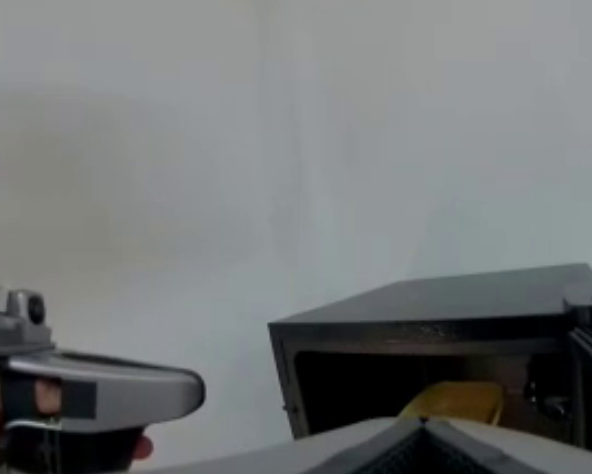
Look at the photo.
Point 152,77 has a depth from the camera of 28.0 in.
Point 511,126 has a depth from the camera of 19.4 in.
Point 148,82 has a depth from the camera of 27.7 in.
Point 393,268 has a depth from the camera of 26.6 in.
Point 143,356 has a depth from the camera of 24.3 in.
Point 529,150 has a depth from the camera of 18.5 in.
